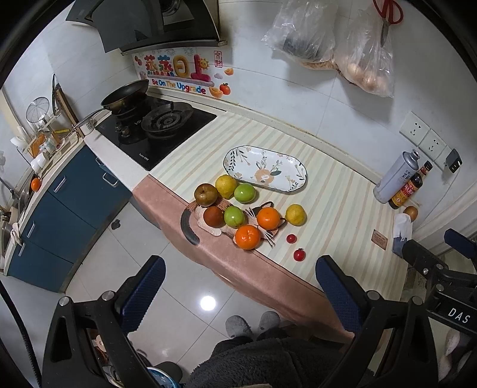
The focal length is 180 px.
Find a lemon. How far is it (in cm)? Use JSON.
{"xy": [295, 214], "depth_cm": 47.2}
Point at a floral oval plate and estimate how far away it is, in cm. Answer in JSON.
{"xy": [257, 166], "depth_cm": 60.7}
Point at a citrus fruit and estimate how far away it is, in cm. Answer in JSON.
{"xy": [247, 236], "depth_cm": 44.3}
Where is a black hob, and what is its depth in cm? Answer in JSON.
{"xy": [123, 129], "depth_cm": 69.9}
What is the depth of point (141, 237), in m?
1.285
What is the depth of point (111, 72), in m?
0.749
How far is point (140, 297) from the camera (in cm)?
7.8
